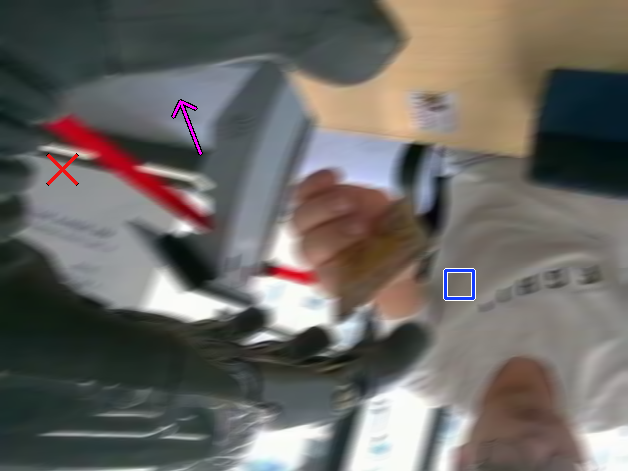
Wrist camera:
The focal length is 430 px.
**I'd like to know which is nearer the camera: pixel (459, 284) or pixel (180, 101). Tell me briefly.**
Pretty sure it's pixel (459, 284).

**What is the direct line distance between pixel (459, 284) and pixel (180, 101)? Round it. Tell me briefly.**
It's about 218 cm.

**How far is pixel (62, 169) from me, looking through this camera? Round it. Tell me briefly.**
Somewhere near 342 cm.

